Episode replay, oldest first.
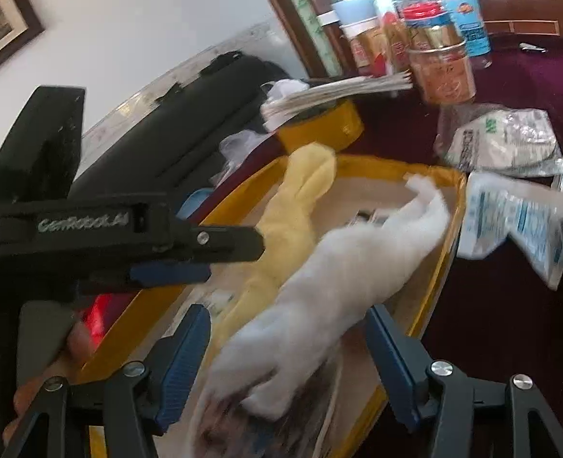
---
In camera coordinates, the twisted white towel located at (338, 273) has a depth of 14.0 cm.
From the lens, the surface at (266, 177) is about 28.8 cm away.
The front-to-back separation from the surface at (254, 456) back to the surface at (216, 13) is 117.8 cm.
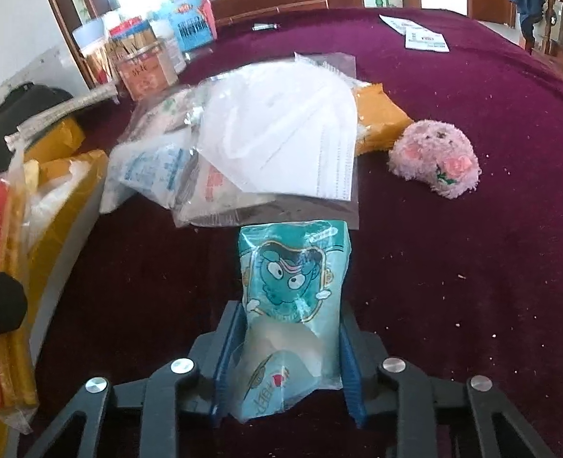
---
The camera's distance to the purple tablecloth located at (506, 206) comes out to 14.9 cm.
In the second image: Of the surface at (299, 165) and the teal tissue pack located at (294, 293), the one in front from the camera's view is the teal tissue pack located at (294, 293).
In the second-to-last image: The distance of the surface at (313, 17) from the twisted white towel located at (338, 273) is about 171.8 cm.
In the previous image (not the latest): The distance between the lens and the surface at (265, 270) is 19.0 cm.
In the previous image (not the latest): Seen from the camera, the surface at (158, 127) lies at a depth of 113.3 cm.
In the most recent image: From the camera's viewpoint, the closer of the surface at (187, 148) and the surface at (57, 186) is the surface at (187, 148).
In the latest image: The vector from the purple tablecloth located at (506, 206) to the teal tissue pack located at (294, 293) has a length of 14.9 cm.
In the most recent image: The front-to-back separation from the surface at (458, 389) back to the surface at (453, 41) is 29.0 cm.
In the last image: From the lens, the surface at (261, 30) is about 53.3 cm away.
